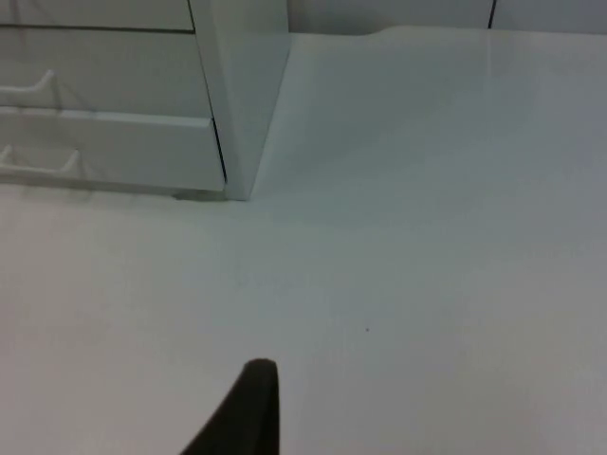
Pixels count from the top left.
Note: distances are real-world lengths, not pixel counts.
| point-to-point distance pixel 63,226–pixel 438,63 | 0.442 meters |
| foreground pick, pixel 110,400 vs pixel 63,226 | pixel 110,400 |
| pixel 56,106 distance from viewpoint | 0.480 meters |
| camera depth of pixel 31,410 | 0.426 meters |
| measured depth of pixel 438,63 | 0.667 meters |
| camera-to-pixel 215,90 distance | 0.446 meters |
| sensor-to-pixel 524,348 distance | 0.431 meters |
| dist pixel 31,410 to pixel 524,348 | 0.364 meters |
